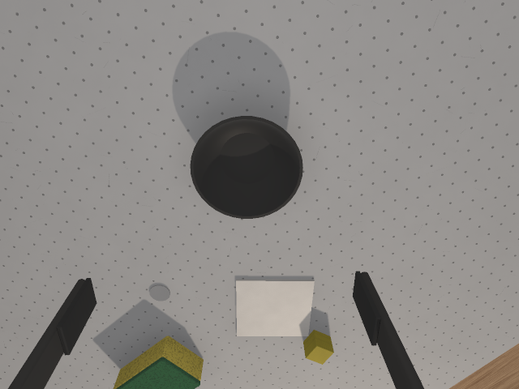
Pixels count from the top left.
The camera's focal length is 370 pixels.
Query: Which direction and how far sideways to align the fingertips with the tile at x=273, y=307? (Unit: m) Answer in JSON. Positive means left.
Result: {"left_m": -0.040}
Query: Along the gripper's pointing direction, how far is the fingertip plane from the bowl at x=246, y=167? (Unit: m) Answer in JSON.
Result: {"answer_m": 0.236}
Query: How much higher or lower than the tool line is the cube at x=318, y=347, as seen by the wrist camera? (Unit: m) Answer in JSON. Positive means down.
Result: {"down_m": 0.277}
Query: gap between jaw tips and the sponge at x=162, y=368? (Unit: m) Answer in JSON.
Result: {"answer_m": 0.381}
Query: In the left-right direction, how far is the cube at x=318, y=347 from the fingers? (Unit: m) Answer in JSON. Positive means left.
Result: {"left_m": -0.095}
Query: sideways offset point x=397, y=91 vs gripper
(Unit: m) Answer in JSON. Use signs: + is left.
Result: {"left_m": -0.150}
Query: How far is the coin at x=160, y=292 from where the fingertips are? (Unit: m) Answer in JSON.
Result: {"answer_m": 0.339}
